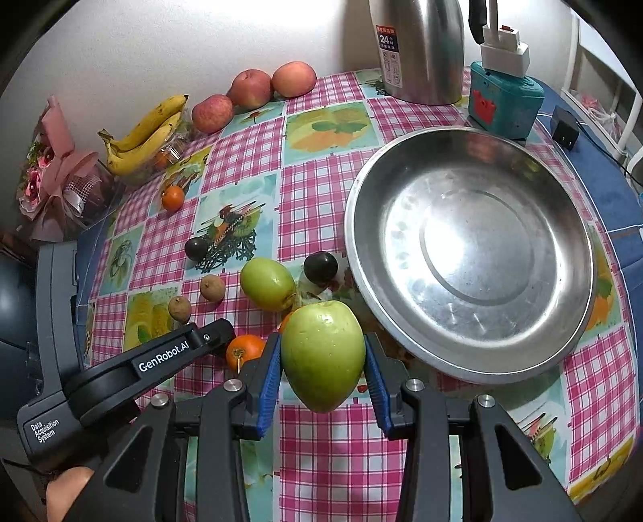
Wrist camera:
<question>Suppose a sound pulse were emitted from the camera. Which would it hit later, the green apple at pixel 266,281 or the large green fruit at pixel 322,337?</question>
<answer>the green apple</answer>
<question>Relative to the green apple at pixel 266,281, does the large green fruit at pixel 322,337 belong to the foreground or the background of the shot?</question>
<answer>the foreground</answer>
